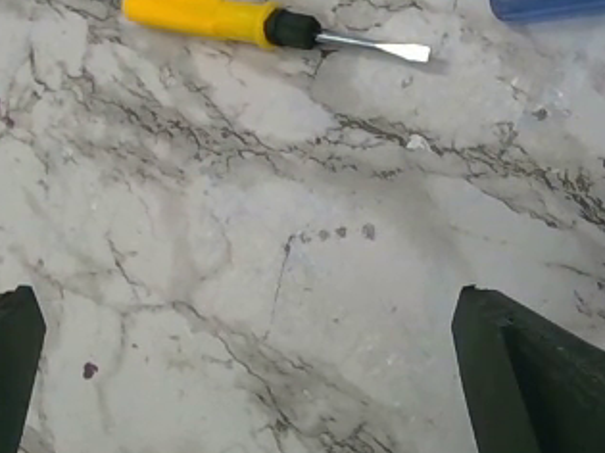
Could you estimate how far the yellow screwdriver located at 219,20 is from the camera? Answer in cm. around 30.6 centimetres
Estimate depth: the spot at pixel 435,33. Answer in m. around 0.280 metres
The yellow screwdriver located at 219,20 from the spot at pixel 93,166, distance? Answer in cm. around 10.0 centimetres
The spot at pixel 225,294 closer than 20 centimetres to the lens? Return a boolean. false
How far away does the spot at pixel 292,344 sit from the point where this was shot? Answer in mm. around 302 millimetres
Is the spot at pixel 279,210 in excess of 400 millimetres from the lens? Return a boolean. false
